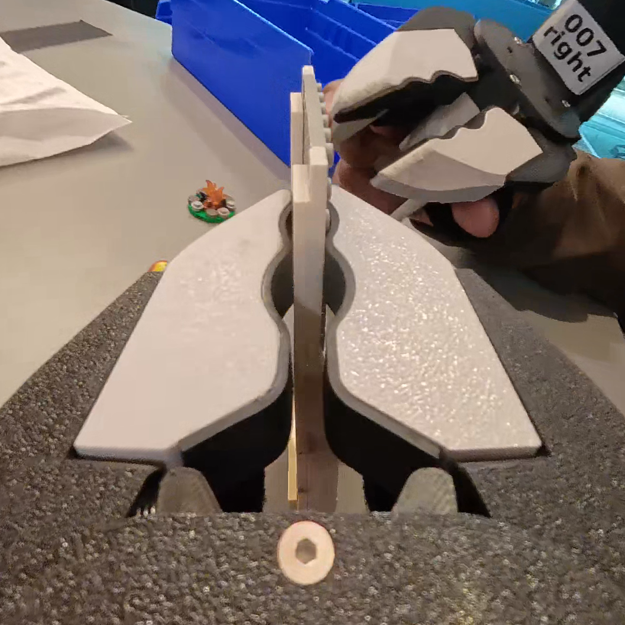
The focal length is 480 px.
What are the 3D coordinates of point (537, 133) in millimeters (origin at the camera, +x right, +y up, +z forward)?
(100, 80, 200)

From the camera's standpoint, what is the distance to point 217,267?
96 millimetres

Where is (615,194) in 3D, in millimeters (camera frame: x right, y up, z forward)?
(209, 85, 320)

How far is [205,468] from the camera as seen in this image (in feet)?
0.23

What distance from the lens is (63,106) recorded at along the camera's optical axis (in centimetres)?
30.0

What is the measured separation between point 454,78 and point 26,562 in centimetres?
19.3

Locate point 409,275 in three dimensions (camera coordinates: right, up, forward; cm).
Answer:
(1.9, 0.8, 9.4)

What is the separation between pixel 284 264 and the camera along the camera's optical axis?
0.327 feet

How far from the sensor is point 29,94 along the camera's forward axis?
34.5 cm

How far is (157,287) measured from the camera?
0.300 ft

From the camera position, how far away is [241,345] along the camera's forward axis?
0.08 m

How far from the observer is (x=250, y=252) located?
9.9cm

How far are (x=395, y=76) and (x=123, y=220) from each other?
19.8cm

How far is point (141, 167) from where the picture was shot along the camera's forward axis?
0.33 meters
